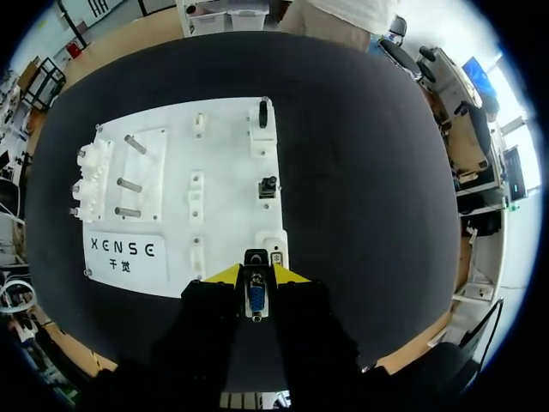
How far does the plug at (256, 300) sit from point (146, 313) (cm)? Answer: Roughly 19.7 cm.
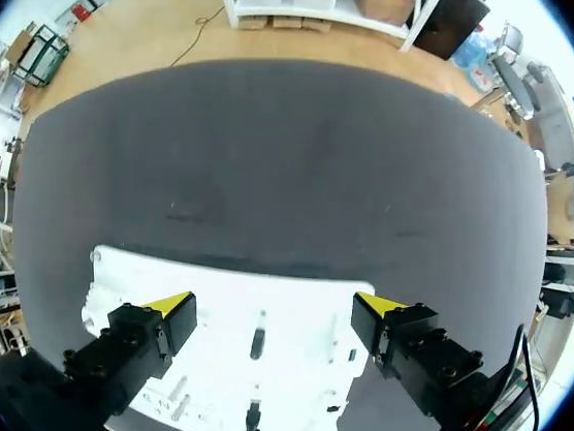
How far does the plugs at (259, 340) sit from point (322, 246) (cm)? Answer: Roughly 9.2 cm.
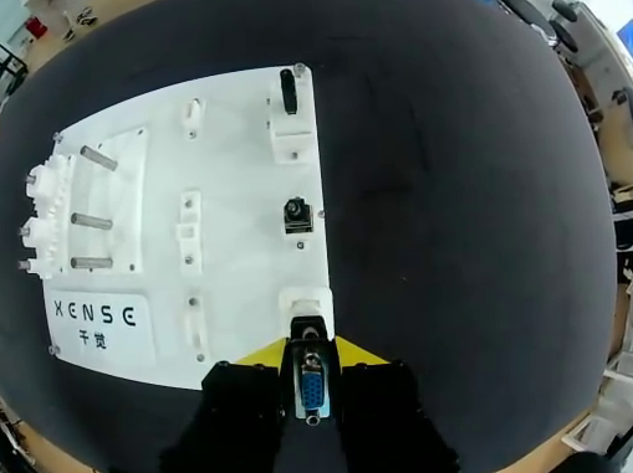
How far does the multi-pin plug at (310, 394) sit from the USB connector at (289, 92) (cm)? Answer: Roughly 15.7 cm.
